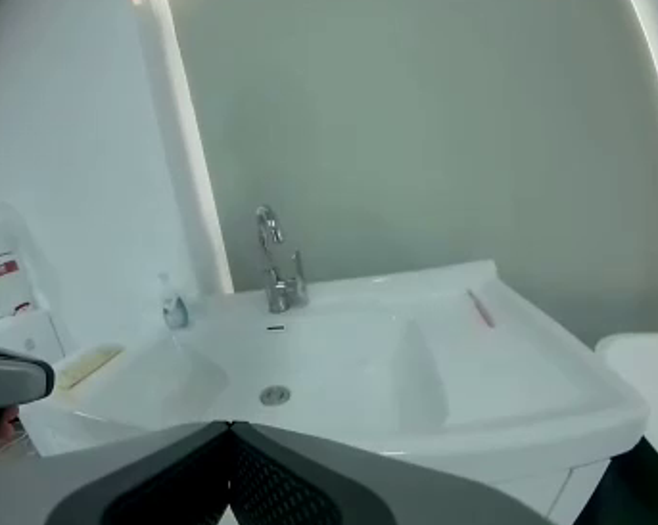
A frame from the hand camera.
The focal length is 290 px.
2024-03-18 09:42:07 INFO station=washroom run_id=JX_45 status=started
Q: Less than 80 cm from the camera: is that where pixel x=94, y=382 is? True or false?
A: True.
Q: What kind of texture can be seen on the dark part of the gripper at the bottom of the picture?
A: It has a grid-like texture of small repeated shapes.
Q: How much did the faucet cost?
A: The photo can't tell me what the faucet cost.
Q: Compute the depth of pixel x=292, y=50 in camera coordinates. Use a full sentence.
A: Seen from the camera, pixel x=292, y=50 lies at a depth of 73.9 cm.
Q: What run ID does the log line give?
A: The run ID in the log line is JX_45.
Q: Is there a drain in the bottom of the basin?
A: Yes, there is.
